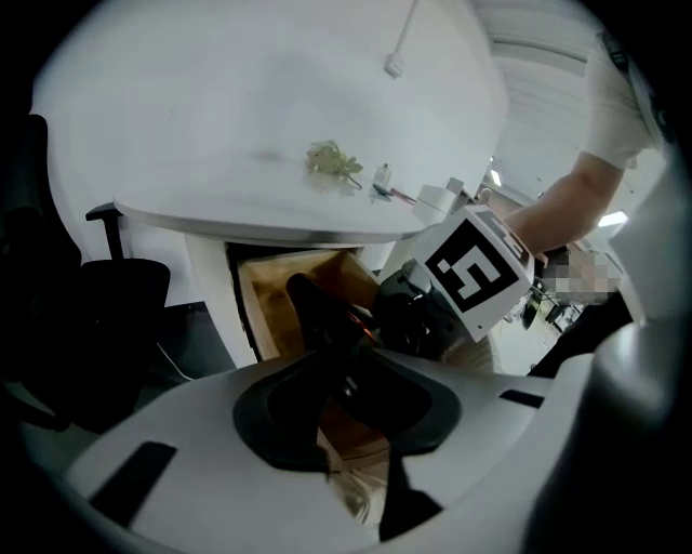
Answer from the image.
Say how far the spot at [360, 131] is from the spot at [465, 284]. In centimeters, please. Number only. 75.8
What's the z-distance of the spot at [465, 284] from the camera, in centimeters? Number only. 10.4
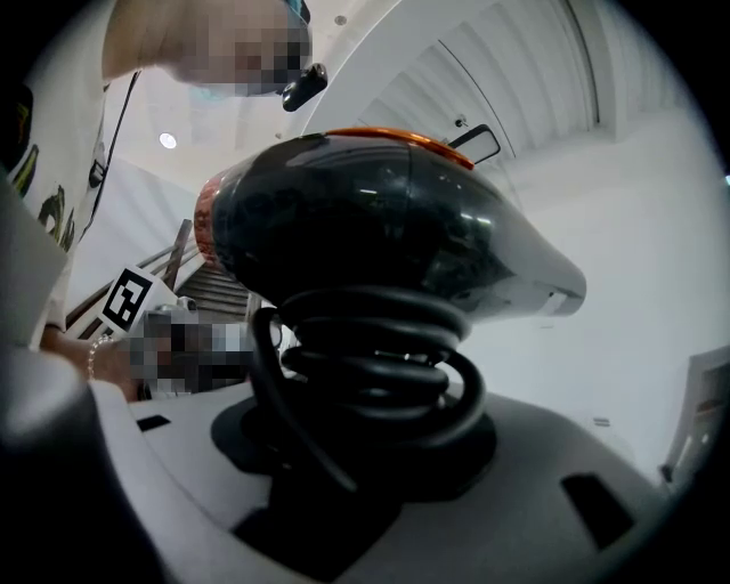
Say how far the spot at [481, 170] is from the spot at [509, 188]. In centimeters, please. Number only. 31.2
What's the z-distance of the spot at [481, 170] from the camera, in centimeters? Number only. 110.0
